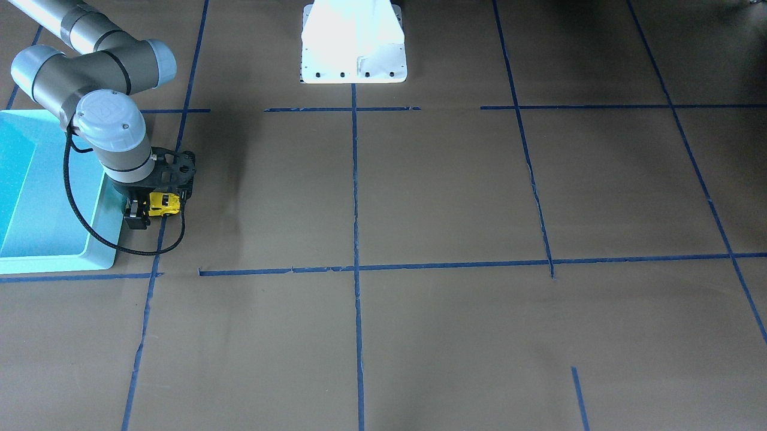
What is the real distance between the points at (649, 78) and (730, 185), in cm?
33.0
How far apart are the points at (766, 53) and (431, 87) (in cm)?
94.2
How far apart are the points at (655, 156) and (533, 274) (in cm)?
44.3
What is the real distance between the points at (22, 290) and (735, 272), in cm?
142.2
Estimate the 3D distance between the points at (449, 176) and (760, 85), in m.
0.89
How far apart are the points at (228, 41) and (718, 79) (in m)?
1.28
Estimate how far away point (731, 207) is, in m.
0.93
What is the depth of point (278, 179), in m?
0.91
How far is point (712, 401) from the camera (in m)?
0.76
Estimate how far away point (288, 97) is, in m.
1.00
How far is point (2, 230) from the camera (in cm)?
82.0
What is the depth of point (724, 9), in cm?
120.5
